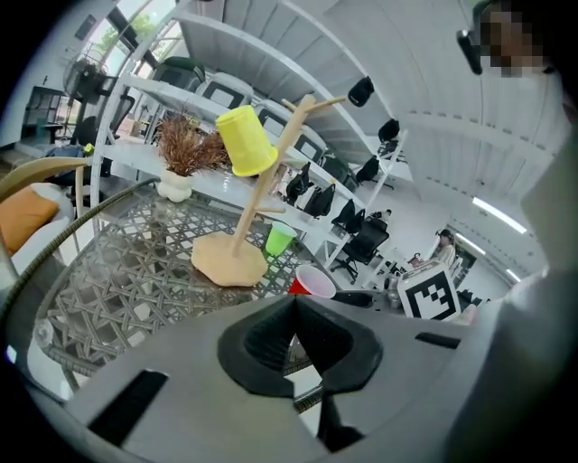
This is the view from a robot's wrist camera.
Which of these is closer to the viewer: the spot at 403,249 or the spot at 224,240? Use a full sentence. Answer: Of the spot at 403,249 and the spot at 224,240, the lower depth value goes to the spot at 224,240.
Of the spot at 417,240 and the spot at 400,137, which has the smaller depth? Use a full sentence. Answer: Between the spot at 417,240 and the spot at 400,137, the one more in the foreground is the spot at 400,137.
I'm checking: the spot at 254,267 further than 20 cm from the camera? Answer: Yes
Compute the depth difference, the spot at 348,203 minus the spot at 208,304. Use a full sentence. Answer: The range offset of the spot at 348,203 beyond the spot at 208,304 is 83.9 cm.
